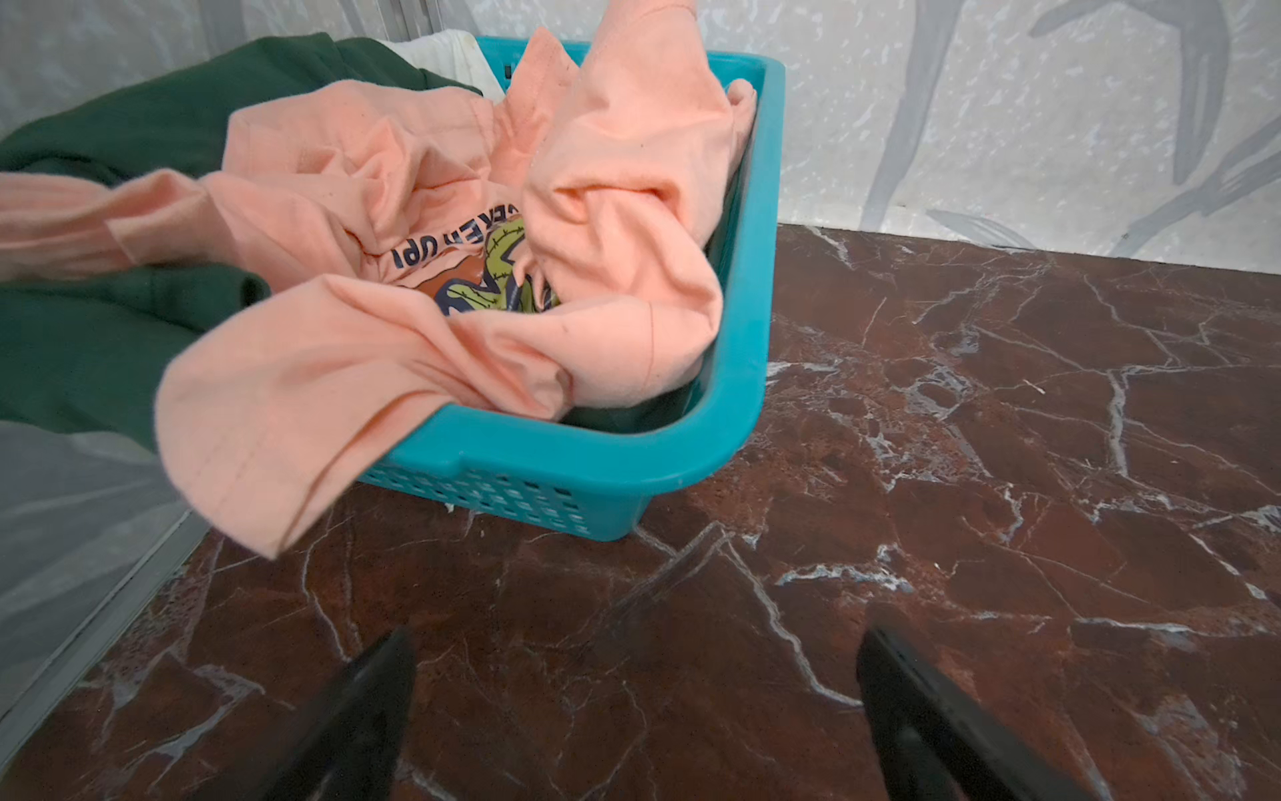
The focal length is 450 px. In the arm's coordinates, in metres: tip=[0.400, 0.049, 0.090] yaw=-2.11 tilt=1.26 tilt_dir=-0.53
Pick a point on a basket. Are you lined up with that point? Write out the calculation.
Basket: pixel (571, 479)
Going straight down, the gripper lands at: (635, 744)
Offset right in the image ≈ -0.013 m
Offset up in the image ≈ 0.024 m
Image right, in the arm's axes = (cos(yaw), sin(yaw)) = (cos(-2.11), sin(-2.11)) = (-0.513, -0.858)
Image up, in the arm's axes = (-sin(yaw), cos(yaw)) = (0.858, -0.513)
Move = offset right × image right + offset up × image up = -0.013 × (-0.513, -0.858) + 0.024 × (0.858, -0.513) = (0.027, -0.001) m
New position = tip + move = (0.400, 0.049) + (0.027, -0.001) = (0.427, 0.048) m
Distance to move = √(0.027² + (-0.001)²) = 0.027 m
Lined up (within 0.02 m)? 0.027 ≥ 0.02, so no
